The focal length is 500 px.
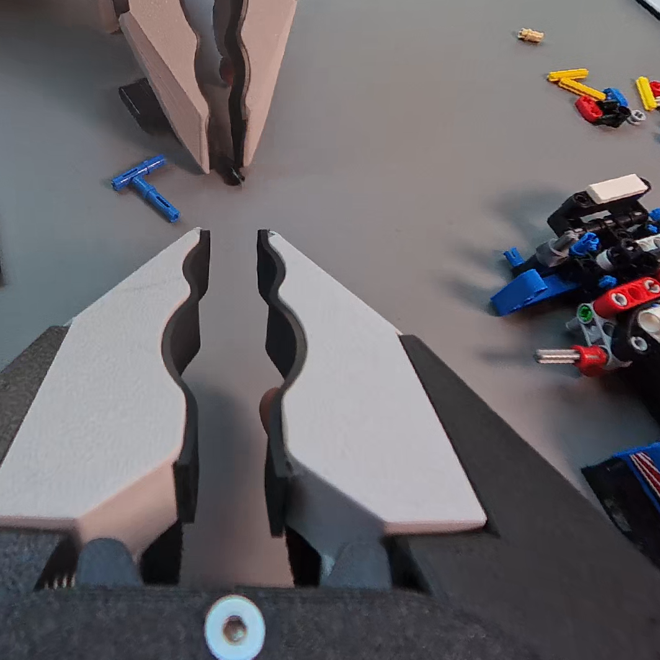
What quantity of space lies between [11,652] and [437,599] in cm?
4.3

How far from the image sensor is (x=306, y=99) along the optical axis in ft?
0.755

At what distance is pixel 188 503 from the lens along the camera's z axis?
0.077 m

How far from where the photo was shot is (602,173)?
10.27 inches

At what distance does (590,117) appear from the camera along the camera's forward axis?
0.897 feet

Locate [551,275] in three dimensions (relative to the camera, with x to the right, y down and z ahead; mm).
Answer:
(82, -23, 214)

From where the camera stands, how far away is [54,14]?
0.681 feet

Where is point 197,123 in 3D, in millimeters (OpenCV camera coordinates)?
(-52, -79, 176)

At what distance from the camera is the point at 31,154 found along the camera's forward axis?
0.579 feet

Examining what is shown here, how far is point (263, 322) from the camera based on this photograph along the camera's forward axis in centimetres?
17.9

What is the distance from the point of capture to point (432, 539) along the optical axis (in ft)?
0.223

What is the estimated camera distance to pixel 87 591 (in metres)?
0.051

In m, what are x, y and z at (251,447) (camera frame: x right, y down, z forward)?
(-0.027, 0.036, 0.161)

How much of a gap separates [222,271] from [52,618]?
5.65 inches
